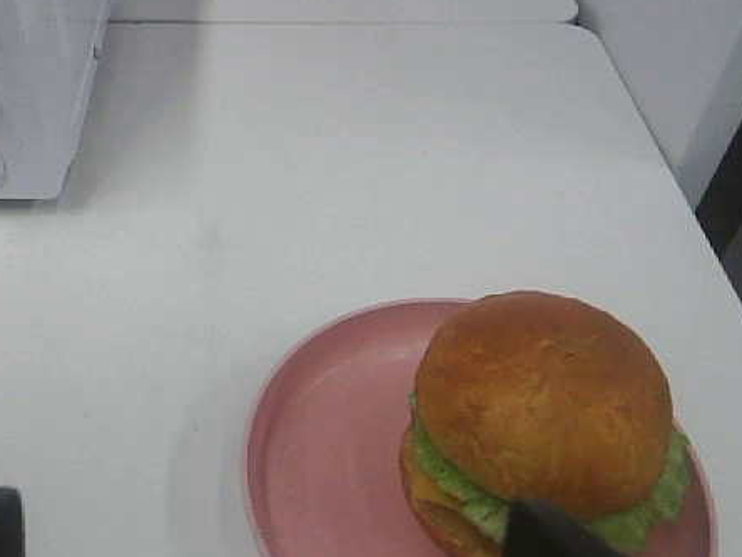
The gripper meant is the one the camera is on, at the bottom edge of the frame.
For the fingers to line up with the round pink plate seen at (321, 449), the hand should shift 3 centimeters right.
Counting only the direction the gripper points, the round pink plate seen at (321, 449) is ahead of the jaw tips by 26 centimeters.
